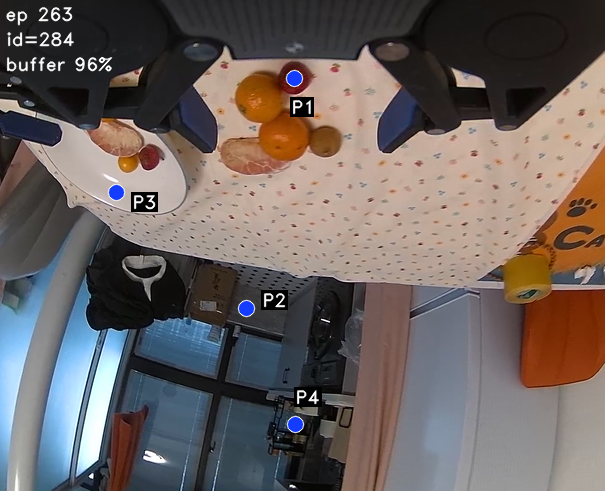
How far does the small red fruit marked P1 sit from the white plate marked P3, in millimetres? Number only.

298

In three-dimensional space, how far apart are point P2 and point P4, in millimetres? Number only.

1132

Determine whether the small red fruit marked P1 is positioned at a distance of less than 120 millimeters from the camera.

no

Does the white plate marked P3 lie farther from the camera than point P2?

no

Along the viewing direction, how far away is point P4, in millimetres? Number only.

2548

